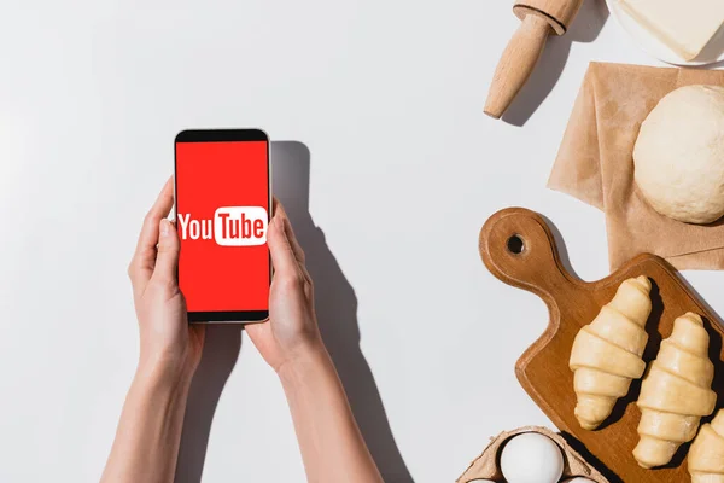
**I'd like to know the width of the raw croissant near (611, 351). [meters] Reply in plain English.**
Width-wise, the raw croissant near (611, 351) comes in at 0.057 m.

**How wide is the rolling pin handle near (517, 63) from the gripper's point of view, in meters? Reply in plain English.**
The rolling pin handle near (517, 63) is roughly 0.027 m across.

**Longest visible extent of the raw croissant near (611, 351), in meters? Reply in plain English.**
The object referred to as the raw croissant near (611, 351) is roughly 0.125 m long.

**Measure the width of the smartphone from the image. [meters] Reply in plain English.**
Width-wise, the smartphone comes in at 0.072 m.

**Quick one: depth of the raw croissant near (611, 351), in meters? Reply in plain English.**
The raw croissant near (611, 351) appears at a camera distance of 0.804 m.

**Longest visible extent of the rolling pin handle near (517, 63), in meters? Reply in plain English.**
The physical length of the rolling pin handle near (517, 63) comes to roughly 0.086 m.

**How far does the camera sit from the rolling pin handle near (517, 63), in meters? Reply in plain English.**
Seen from the camera, the rolling pin handle near (517, 63) lies at a depth of 0.823 m.

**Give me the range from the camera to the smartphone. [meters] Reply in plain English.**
From where the picture was taken, the smartphone is about 0.823 m away.

